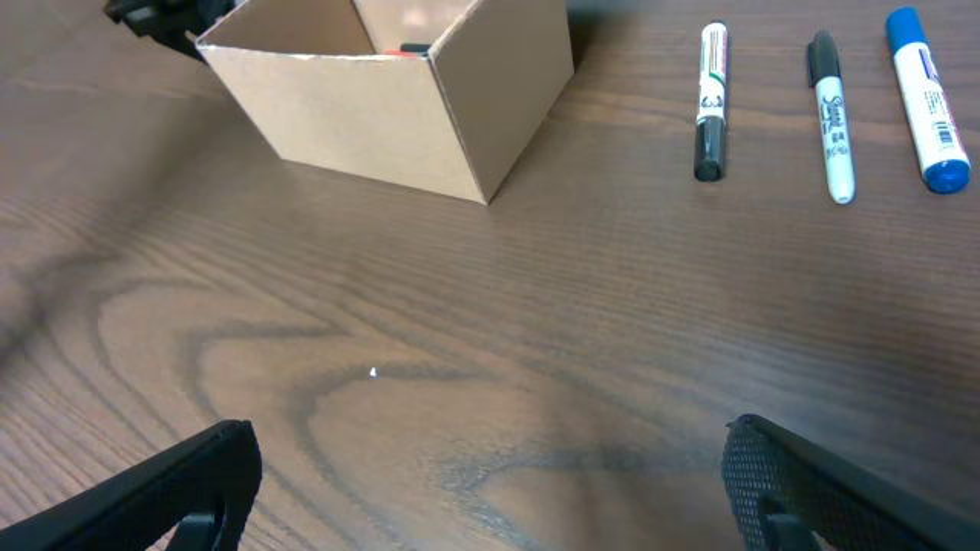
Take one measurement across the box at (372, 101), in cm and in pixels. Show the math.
Physical size ≈ 21.3 cm
Edge pixels: (238, 101), (553, 101)
Size in pixels = 553 − 238 = 315 px
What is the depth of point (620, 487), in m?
0.19
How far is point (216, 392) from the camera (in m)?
0.27
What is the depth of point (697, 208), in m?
0.26
